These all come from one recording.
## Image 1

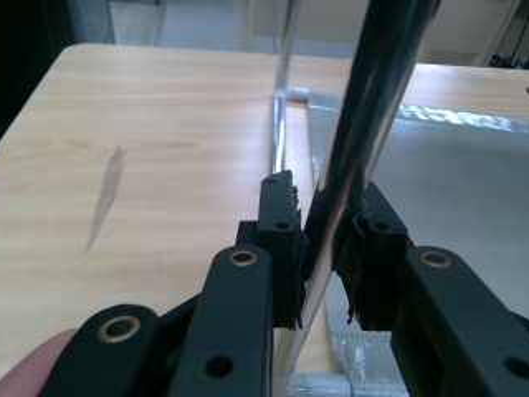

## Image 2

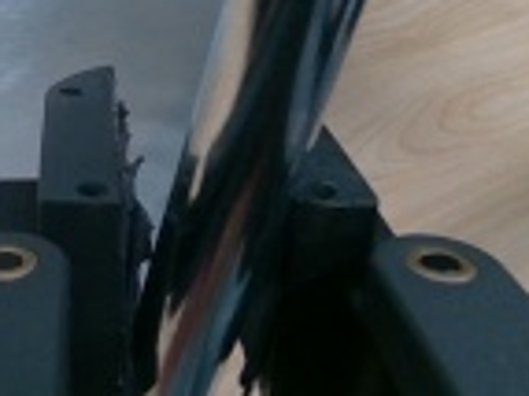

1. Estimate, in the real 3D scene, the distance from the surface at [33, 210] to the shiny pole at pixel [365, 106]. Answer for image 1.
Roughly 19.7 cm.
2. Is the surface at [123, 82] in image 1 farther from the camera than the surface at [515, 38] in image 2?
No.
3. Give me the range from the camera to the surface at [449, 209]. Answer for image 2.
Roughly 30.0 cm.
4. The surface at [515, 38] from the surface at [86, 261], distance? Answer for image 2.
Roughly 39.7 cm.
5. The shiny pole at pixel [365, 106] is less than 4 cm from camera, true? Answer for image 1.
No.
